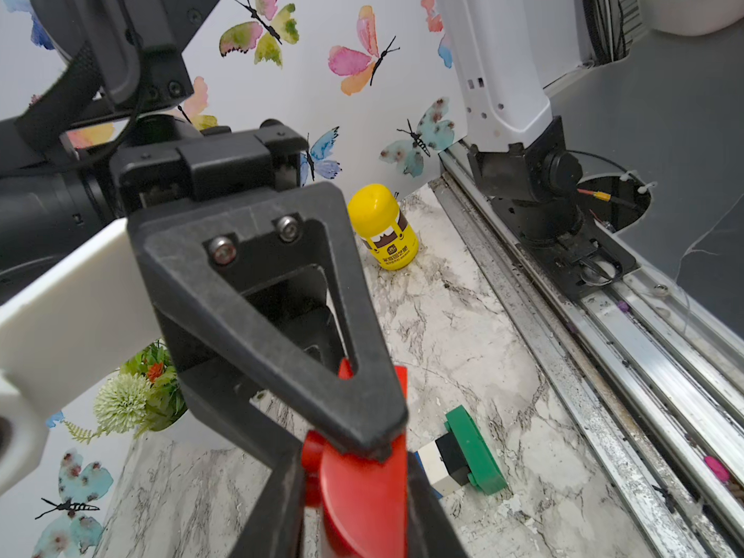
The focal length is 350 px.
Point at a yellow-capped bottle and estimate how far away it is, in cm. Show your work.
Position in the image: (380, 223)
Opposite edges: (360, 189), (404, 266)
Size in pixels = √((404 - 360)² + (266 - 189)²) = 89 px
True size ≈ 13.0 cm
Depth = focal length × true size / size in pixels = 350 × 13.0 / 89 = 51.1 cm
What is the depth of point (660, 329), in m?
0.318
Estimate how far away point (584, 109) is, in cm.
55.1
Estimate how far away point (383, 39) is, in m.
0.593
